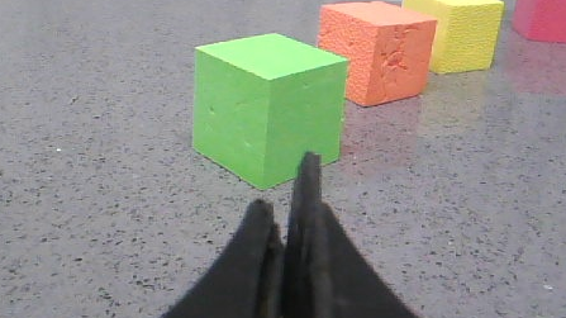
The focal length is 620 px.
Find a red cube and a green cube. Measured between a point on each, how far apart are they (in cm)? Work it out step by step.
Red cube: pixel (555, 5), depth ≈ 63.8 cm
Green cube: pixel (267, 91), depth ≈ 30.0 cm
Offset in the image plane ≈ 29.4 cm
Depth offset = 63.8 - 30.0 = 33.8 cm
Total distance = √(offset in the image plane² + depth offset²) = √(29.4² + 33.8²) = 44.8 cm
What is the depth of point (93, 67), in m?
0.467
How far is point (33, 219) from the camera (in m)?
0.280
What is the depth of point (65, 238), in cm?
26.9
